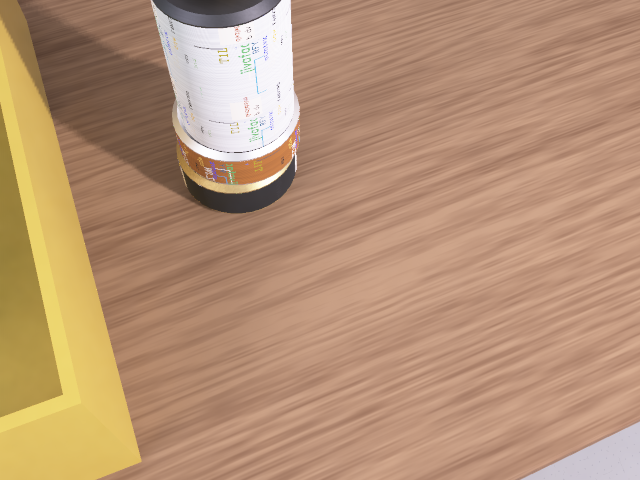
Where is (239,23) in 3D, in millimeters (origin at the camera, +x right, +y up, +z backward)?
(-40, 108, -334)

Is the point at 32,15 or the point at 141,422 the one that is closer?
the point at 141,422

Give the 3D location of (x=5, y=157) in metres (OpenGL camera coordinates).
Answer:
(-0.237, 0.062, -0.505)

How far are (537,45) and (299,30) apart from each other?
0.671 ft

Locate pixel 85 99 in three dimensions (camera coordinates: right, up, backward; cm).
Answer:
(-18.8, 11.3, -53.9)

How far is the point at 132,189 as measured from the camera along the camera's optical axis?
0.495m

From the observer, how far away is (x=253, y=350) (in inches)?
17.06

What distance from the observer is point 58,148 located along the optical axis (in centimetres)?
50.5

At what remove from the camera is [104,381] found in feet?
1.202

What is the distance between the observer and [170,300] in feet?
1.478

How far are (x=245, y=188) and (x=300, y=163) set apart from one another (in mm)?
67

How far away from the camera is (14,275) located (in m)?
0.455

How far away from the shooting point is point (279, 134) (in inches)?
16.74

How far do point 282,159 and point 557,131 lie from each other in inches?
8.97

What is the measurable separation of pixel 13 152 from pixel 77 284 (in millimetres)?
81

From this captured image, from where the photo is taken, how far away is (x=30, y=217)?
341 millimetres

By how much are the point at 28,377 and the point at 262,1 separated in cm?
27.0

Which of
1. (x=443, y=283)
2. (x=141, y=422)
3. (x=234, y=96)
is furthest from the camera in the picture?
(x=443, y=283)

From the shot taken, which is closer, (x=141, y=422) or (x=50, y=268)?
(x=50, y=268)

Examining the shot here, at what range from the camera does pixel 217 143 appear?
16.29 inches

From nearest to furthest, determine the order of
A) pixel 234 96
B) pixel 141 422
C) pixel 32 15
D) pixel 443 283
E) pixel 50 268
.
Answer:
pixel 50 268 < pixel 234 96 < pixel 141 422 < pixel 443 283 < pixel 32 15

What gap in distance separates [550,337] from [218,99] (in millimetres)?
261
